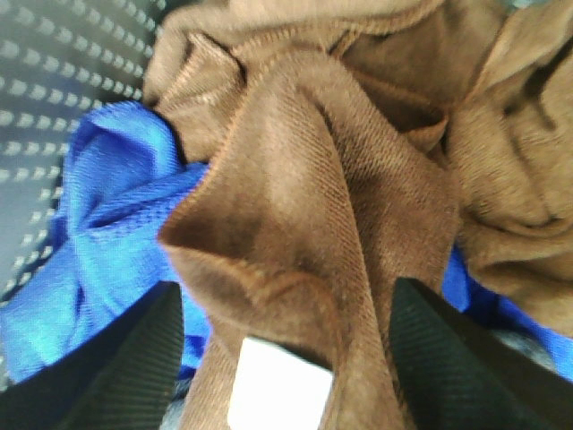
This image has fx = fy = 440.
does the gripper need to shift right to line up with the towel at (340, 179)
Yes.
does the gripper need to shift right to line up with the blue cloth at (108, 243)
No.
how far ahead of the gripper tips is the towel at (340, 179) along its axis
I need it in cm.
About 3.7 cm along the axis.
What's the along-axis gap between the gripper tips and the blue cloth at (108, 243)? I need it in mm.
Around 45 mm forward.
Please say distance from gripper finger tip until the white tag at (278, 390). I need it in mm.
About 29 mm from the white tag at (278, 390).
